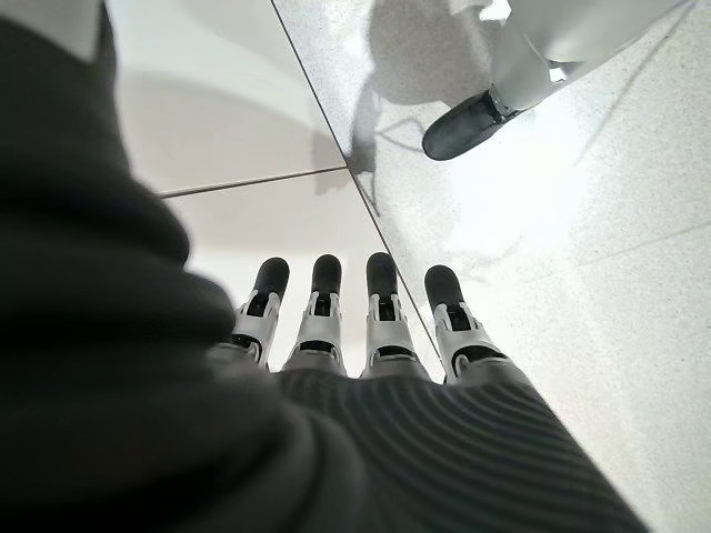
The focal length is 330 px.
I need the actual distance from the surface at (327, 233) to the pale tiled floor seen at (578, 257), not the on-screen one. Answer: ~41.5 cm.
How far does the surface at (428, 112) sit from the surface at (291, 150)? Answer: ~27.5 cm.
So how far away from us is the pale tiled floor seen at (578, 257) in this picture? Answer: ~50.5 cm.
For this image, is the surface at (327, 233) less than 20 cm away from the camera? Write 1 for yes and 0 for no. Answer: 0
